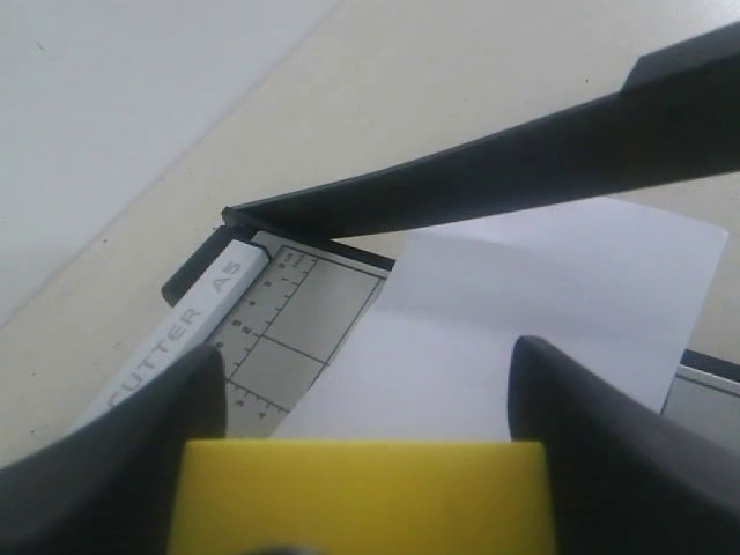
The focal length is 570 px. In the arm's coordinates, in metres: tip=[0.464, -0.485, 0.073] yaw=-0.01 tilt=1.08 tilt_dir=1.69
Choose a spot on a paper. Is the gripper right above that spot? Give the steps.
Paper: pixel (555, 301)
Spot straight below the gripper: (439, 526)
Error right in the picture ≈ 0.052 m
Error up in the picture ≈ 0.071 m
Picture right, in the arm's axes = (cos(yaw), sin(yaw)) = (cos(-0.01), sin(-0.01)) = (1.000, -0.010)
Picture up, in the arm's axes = (-sin(yaw), cos(yaw)) = (0.010, 1.000)
Move = error right · picture right + error up · picture up = 0.052 · (1.000, -0.010) + 0.071 · (0.010, 1.000) = (0.053, 0.070) m
Goal = tip + move = (0.464, -0.485) + (0.053, 0.070) = (0.517, -0.415) m
Distance to move = √(0.053² + 0.070²) = 0.088 m
Lined up (within 0.02 m)? 0.088 ≥ 0.02, so no
